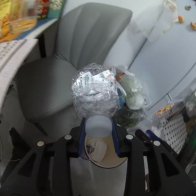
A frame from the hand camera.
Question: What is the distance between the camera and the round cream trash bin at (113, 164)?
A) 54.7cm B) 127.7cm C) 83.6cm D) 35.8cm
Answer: D

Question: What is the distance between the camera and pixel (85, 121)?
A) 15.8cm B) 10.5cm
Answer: B

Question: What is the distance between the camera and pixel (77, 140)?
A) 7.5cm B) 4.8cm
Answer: A

